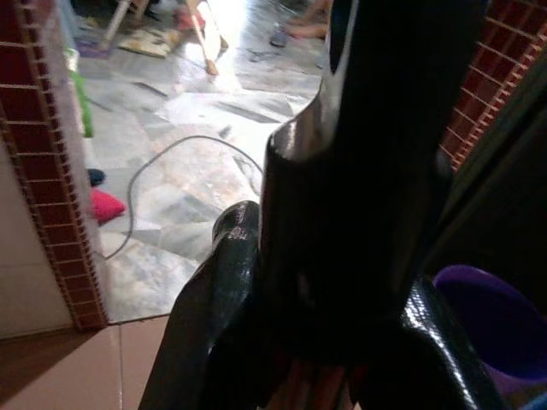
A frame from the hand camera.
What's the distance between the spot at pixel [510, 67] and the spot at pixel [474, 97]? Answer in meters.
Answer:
0.099 m
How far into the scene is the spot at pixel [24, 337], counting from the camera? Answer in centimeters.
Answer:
80.4 cm
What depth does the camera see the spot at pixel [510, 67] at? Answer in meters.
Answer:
0.752 m
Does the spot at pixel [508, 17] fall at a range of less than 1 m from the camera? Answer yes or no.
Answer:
Yes
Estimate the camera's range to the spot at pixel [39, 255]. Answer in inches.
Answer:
25.2 in
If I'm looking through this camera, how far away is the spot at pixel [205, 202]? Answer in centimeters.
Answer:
122.3 cm
